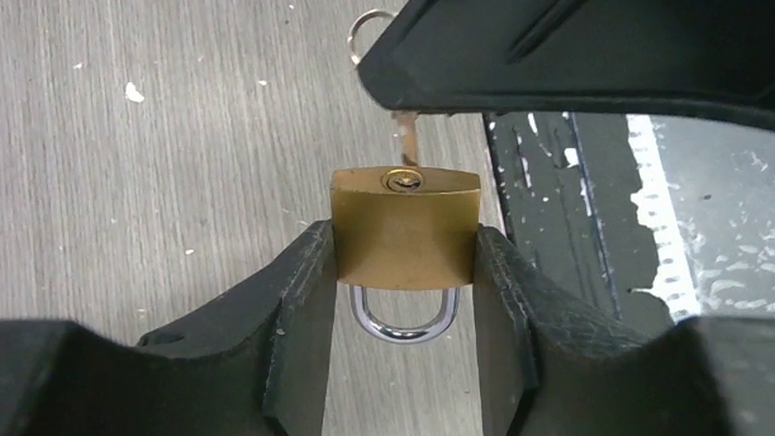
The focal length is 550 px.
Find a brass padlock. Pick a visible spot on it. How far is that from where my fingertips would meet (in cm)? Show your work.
Where the fingertips would meet: at (399, 237), depth ≈ 14.9 cm
Brass padlock: at (405, 207), depth ≈ 13.1 cm
Forward = object depth − fingertip depth = 13.1 − 14.9 = -1.8 cm
Right of the fingertips ≈ 0.2 cm
Down from the fingertips ≈ -0.9 cm
Distance = √(forward² + right² + down²) = √((-1.8)² + 0.2² + (-0.9)²) = 2.0 cm
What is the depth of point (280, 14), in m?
0.31
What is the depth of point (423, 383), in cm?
28.6
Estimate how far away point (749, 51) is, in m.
0.10
